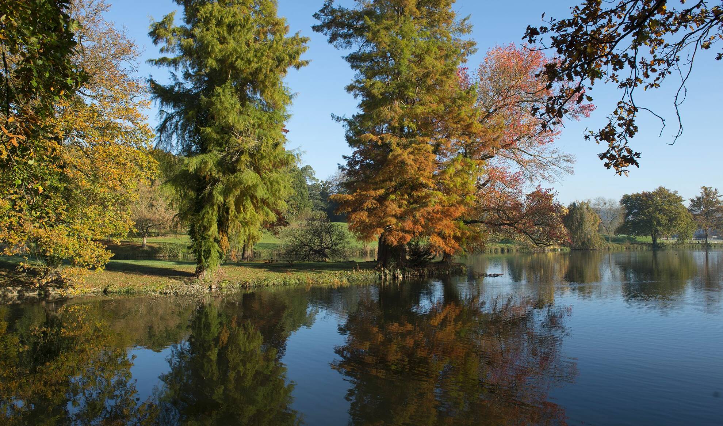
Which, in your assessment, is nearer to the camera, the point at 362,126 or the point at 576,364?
the point at 576,364

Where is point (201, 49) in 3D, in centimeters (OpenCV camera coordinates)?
(-588, -600, 1617)

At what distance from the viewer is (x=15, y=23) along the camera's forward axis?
5.98 meters

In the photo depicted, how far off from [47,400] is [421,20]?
69.3 ft

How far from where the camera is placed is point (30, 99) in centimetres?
594

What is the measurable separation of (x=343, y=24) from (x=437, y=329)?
57.8ft

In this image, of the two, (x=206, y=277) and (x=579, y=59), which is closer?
(x=579, y=59)

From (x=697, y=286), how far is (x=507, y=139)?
424 inches

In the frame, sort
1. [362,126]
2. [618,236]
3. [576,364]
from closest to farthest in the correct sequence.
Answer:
[576,364] < [362,126] < [618,236]

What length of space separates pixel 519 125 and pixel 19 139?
21.9 meters

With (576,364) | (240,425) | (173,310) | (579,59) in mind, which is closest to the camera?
(579,59)

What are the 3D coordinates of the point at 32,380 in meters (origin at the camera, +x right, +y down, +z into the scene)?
(-5.66, 2.87, 7.59)

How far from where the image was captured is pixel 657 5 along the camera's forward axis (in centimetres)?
442

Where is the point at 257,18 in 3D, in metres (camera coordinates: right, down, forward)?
(-4.08, -7.65, 17.33)

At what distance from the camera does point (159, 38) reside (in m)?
16.6

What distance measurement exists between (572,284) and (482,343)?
1268cm

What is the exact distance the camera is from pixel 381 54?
21250 millimetres

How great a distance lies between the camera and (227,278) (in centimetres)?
1877

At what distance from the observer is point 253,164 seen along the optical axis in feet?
57.9

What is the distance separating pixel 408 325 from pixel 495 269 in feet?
60.6

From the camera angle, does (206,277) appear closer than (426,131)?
Yes

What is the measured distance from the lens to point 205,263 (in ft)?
57.7

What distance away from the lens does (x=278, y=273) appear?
839 inches
